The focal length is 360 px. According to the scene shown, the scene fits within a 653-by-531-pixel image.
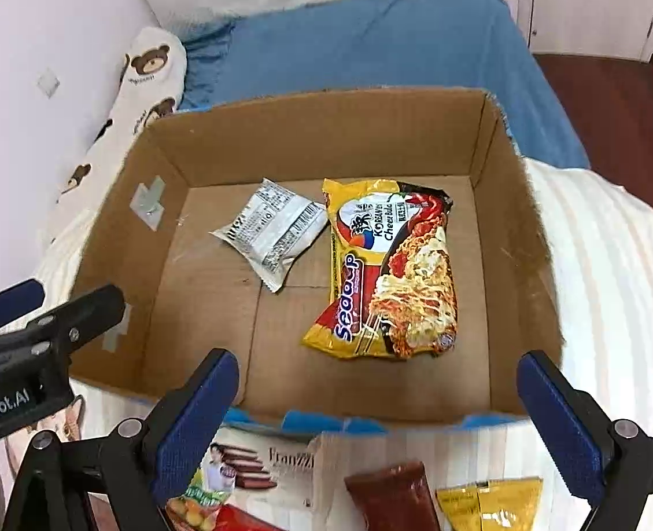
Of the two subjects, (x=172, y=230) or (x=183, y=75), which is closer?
(x=172, y=230)

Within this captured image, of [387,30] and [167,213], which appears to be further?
[387,30]

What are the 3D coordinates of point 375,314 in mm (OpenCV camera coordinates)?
(35, 36, 254)

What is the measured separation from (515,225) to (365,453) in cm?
20.7

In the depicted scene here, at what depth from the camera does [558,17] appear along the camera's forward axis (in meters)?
1.172

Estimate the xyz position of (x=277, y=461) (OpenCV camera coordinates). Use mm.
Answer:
(-42, 152, 247)

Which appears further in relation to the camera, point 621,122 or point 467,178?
point 621,122

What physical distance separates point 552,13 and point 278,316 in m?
1.915

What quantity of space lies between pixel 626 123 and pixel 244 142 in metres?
1.699

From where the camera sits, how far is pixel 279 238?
32.2 cm

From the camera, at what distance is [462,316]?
278mm

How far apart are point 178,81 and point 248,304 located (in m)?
1.226

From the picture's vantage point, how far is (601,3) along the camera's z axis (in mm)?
999

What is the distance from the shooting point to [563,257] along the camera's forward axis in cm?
27.7

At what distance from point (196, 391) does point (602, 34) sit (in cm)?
222.8

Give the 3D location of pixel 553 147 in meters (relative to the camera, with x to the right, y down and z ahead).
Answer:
(0.506, -0.266, 0.651)

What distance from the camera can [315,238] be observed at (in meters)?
0.335

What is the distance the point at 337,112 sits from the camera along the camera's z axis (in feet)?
0.953

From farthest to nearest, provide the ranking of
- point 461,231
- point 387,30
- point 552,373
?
1. point 387,30
2. point 461,231
3. point 552,373

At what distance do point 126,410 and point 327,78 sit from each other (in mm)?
994

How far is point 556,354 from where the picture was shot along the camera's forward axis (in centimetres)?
15.6

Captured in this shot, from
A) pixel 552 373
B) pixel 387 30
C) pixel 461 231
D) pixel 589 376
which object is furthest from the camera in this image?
pixel 387 30

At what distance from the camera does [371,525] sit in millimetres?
229
